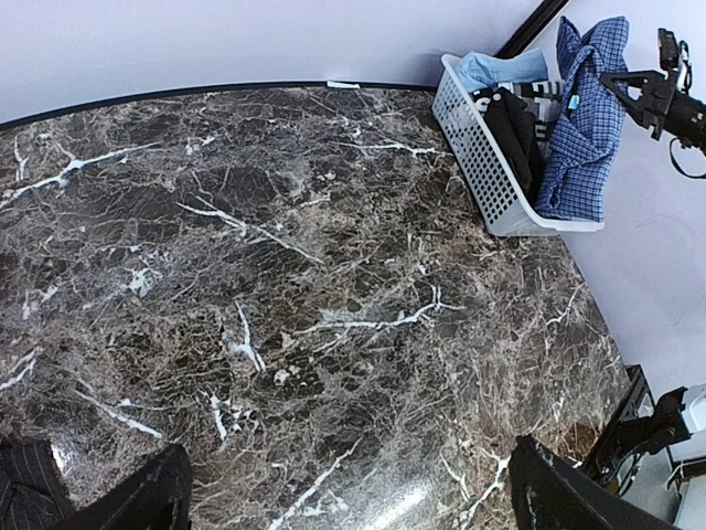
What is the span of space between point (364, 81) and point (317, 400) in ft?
1.799

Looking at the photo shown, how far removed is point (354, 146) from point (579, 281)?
19.48 inches

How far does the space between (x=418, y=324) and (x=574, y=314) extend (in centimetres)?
35.1

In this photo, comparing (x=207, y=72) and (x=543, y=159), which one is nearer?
(x=207, y=72)

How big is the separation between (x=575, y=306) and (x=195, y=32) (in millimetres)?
728

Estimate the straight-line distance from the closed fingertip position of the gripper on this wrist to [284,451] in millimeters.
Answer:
249

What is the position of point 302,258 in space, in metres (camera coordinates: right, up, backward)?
(-0.043, 0.008, -0.402)

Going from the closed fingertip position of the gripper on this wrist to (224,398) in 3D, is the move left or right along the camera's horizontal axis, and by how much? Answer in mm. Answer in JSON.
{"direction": "left", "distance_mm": 107}

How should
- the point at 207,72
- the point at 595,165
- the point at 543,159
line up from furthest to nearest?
the point at 543,159
the point at 207,72
the point at 595,165

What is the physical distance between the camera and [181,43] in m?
0.389

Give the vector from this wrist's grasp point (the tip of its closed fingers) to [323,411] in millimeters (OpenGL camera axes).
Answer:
(-21, -83, -248)

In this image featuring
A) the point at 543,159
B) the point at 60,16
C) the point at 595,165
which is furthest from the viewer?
the point at 543,159

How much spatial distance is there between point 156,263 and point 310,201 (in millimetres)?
192

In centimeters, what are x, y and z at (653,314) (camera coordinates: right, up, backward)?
(63.4, -9.8, -58.9)

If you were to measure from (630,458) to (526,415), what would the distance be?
0.311 m

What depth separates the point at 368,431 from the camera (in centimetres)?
34.8

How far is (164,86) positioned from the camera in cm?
43.9

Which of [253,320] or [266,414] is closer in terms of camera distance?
[266,414]

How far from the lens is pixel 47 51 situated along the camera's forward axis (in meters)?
0.286

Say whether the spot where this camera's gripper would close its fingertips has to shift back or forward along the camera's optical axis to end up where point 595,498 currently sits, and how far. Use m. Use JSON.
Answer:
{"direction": "back", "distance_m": 0.037}

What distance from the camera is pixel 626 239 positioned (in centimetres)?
60.6

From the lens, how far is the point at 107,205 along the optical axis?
0.332 metres

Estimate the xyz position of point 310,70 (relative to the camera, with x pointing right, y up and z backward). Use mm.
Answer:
(-53, 313, -549)

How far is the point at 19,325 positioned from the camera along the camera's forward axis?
0.817 ft

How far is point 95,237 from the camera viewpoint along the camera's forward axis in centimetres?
31.4

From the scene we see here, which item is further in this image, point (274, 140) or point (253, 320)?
point (274, 140)

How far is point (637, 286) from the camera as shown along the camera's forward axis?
60.7cm
